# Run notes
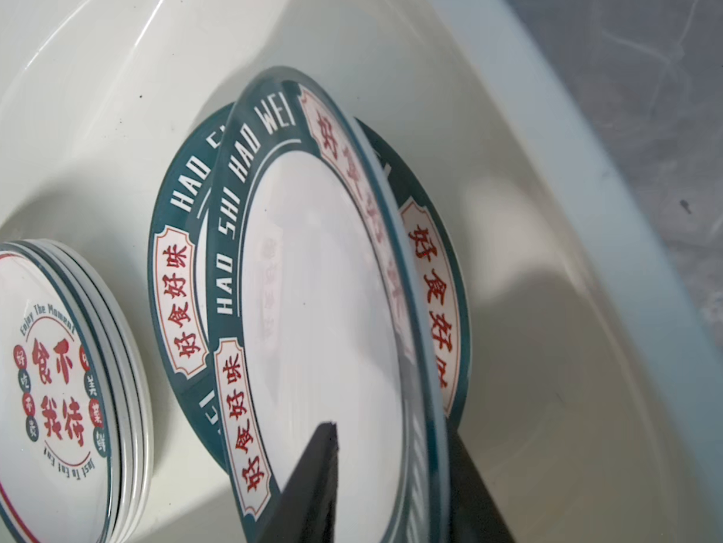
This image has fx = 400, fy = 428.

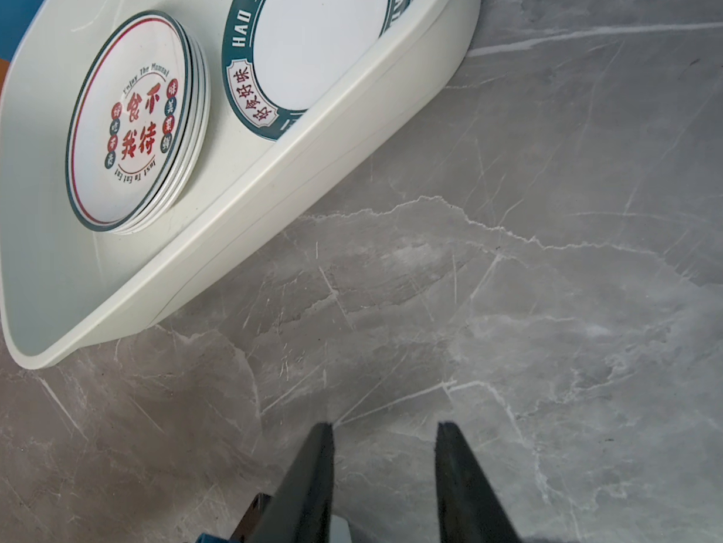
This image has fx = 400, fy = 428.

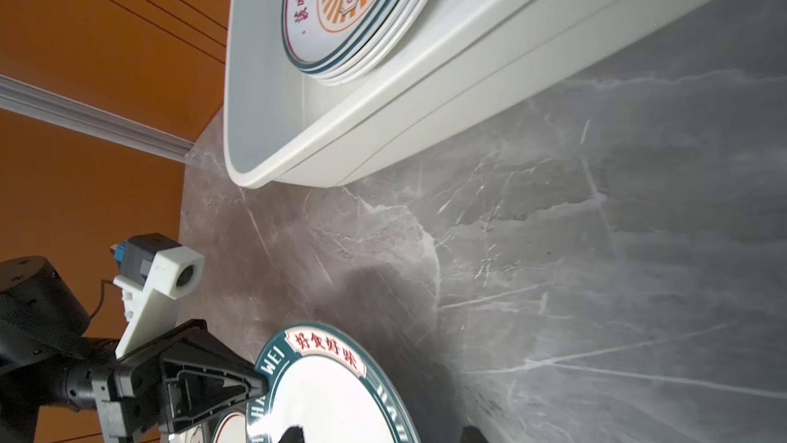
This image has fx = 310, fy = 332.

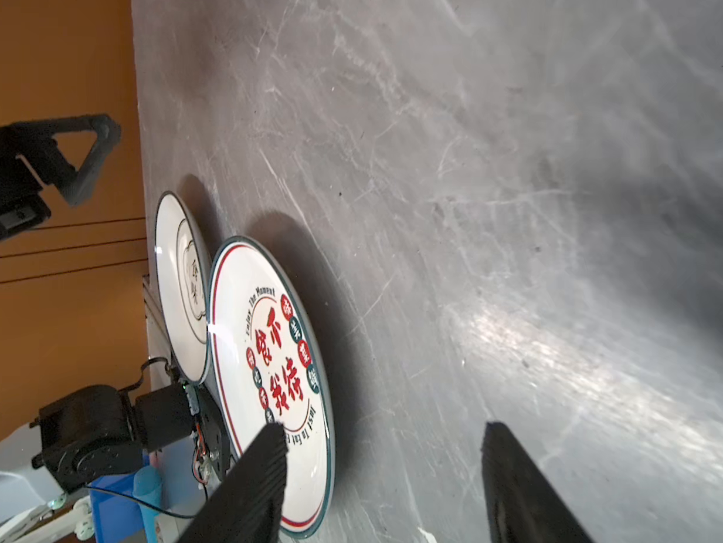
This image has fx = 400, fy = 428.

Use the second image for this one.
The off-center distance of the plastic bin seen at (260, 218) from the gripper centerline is 75 mm to the left.
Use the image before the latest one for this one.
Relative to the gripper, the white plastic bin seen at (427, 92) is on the right.
